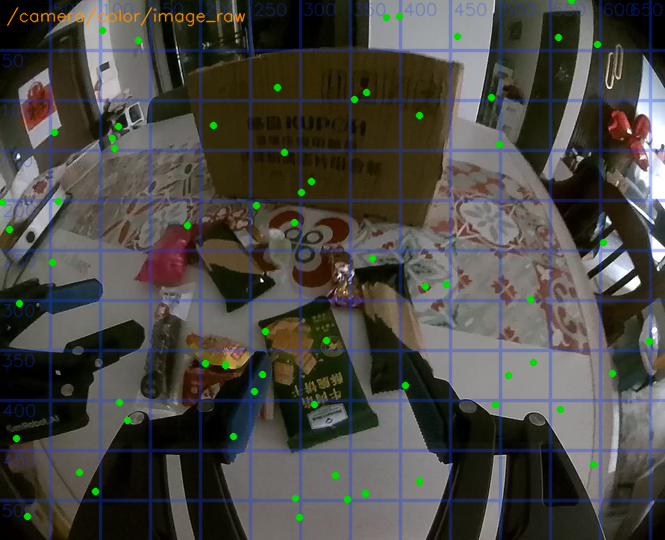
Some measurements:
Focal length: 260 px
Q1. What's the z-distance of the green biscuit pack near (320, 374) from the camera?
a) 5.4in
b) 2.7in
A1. a) 5.4in

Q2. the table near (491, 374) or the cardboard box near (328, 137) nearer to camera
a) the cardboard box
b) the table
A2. b) the table

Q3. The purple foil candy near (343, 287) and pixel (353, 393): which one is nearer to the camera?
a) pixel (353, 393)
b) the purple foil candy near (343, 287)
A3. a) pixel (353, 393)

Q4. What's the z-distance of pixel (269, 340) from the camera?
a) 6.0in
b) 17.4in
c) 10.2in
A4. a) 6.0in

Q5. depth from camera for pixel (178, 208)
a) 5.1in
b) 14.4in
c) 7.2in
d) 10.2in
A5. d) 10.2in

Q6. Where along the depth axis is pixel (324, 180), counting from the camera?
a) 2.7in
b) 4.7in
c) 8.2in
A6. c) 8.2in

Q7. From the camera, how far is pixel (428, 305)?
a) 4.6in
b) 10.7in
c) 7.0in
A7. c) 7.0in

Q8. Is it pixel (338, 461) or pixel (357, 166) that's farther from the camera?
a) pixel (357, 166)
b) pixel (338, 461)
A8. a) pixel (357, 166)

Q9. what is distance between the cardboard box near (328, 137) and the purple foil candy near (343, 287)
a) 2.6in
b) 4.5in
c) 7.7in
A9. b) 4.5in

